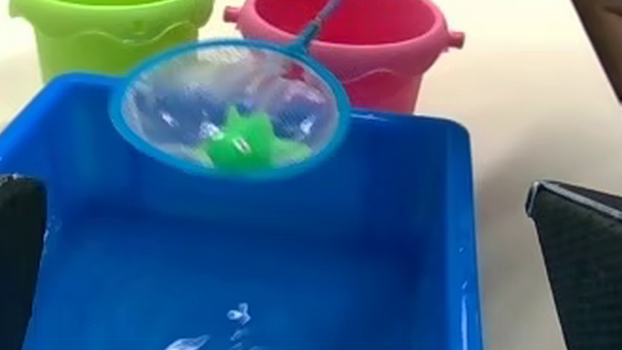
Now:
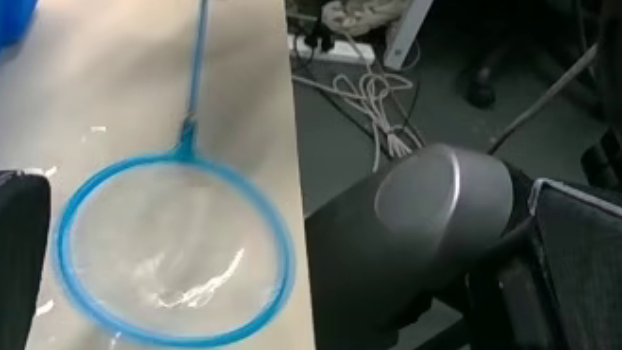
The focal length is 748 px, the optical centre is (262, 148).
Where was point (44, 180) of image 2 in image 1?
on the gripper
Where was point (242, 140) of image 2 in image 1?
out of view
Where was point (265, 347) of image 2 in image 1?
out of view
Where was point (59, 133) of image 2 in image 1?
out of view
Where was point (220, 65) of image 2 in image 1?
out of view
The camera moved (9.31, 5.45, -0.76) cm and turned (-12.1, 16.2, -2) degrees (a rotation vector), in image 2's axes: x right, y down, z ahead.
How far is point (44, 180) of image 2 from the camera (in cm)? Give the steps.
In image 1: it moves with the camera, so can't triangulate
Depth by eye ≈ 9.7 cm
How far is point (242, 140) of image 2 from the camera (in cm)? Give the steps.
In image 1: out of view, so can't triangulate
Depth by eye ≈ 35.5 cm
